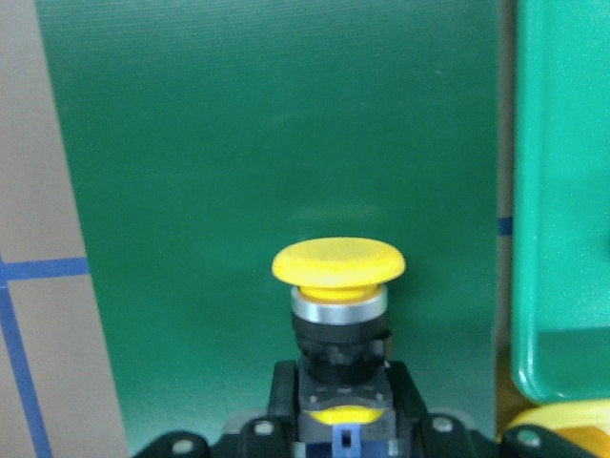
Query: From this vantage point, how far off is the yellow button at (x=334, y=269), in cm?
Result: 13.8 centimeters
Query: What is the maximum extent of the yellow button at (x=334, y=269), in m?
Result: 0.044 meters
